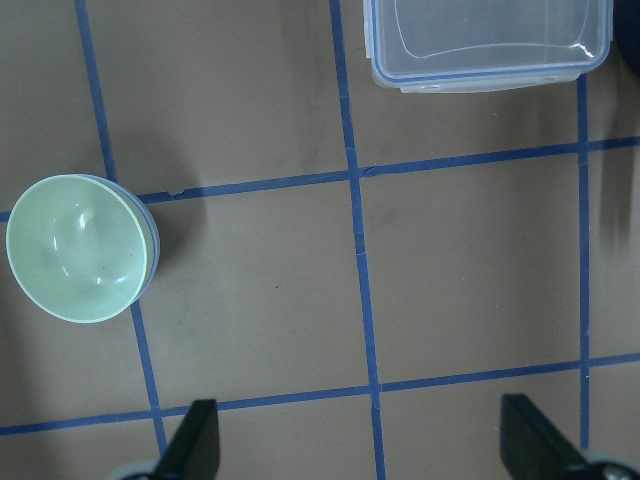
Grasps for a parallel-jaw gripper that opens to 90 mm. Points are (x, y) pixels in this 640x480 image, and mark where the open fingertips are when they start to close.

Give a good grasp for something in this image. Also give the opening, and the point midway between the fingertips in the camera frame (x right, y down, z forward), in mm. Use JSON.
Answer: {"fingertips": [[95, 256], [126, 318]], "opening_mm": 68, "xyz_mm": [-212, 50, 455]}

